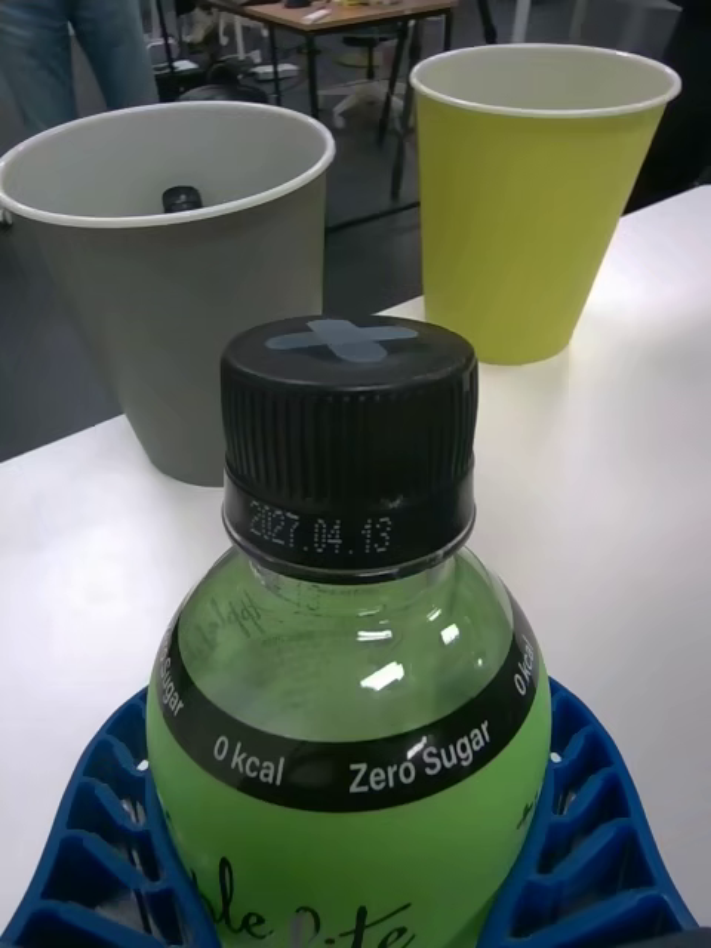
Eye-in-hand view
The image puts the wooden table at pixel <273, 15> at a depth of 187.6 cm.
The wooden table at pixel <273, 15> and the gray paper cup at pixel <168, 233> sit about 210.6 cm from each other.
